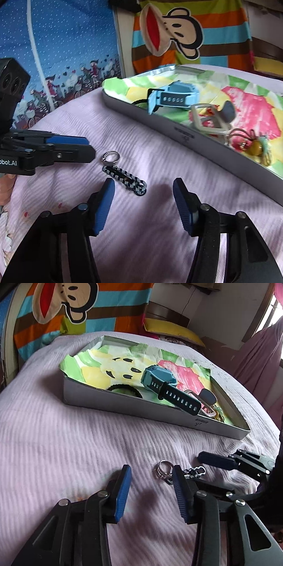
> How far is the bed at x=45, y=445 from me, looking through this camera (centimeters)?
8.8
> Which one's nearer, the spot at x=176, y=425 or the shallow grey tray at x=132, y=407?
shallow grey tray at x=132, y=407
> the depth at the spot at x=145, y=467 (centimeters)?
12.7
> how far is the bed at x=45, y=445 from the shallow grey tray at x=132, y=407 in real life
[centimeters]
9.8
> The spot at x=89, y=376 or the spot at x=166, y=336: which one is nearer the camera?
spot at x=89, y=376
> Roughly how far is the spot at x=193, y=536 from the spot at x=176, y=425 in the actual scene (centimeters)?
14.1
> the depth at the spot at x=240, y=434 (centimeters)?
21.4
